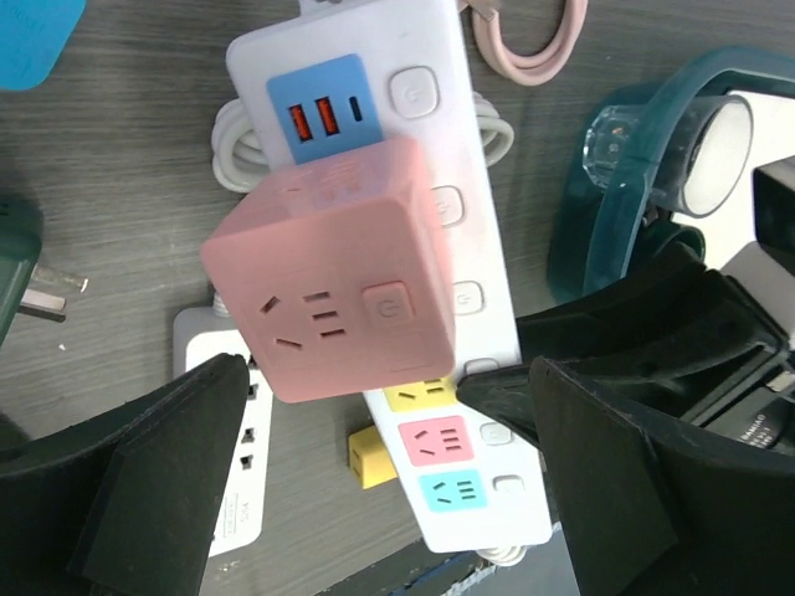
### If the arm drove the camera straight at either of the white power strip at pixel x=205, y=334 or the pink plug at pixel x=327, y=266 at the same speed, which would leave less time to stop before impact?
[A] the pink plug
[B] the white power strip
[A] the pink plug

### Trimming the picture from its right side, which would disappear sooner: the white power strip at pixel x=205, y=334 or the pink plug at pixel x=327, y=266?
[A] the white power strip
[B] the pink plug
[B] the pink plug

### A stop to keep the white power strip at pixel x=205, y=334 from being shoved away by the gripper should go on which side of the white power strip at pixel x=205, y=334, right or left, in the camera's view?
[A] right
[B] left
[B] left

